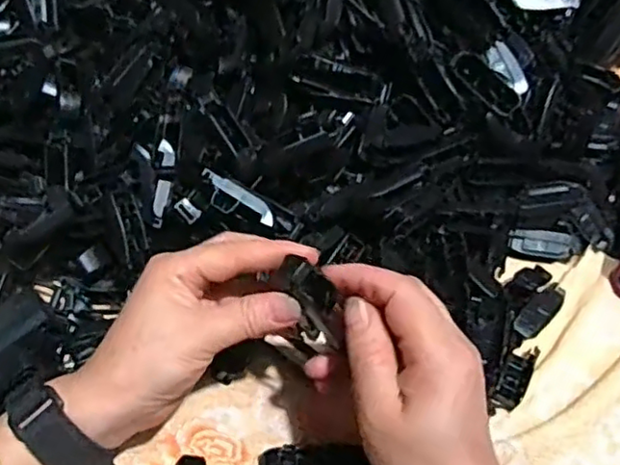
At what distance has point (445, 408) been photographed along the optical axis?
263 mm

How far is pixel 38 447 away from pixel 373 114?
289 mm

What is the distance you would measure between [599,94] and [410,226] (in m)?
0.20

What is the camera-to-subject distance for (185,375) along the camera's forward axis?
28.4 centimetres

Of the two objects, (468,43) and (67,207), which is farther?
(468,43)

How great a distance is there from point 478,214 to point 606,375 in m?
0.13

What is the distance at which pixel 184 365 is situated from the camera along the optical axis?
281 mm

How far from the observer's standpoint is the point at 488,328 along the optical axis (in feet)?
1.33

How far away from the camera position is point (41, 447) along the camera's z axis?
268 millimetres

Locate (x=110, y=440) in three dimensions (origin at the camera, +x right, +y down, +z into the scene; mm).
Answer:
(-97, 101, 280)

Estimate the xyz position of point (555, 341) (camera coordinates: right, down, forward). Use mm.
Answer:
(154, 73, 427)

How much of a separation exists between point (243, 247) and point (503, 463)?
0.20 m

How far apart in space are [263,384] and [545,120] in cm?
25.9

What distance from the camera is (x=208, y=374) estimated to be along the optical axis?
0.37 meters

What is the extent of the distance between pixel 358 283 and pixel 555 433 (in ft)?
0.57

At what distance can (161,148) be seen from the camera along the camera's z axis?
382 millimetres

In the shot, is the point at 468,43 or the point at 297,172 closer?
the point at 297,172

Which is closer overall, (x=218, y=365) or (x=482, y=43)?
(x=218, y=365)

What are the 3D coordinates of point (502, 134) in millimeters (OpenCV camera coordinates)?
(120, -60, 443)

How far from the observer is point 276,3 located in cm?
40.2

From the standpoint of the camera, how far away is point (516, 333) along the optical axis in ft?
1.35
